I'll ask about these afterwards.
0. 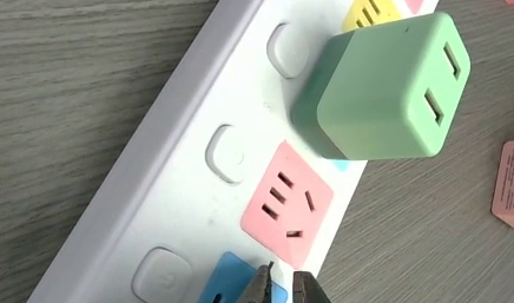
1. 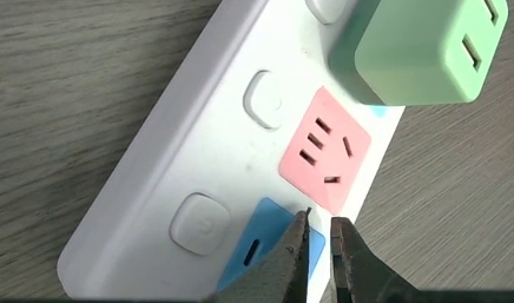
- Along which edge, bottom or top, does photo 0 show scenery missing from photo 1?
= top
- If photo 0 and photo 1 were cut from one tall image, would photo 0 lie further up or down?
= up
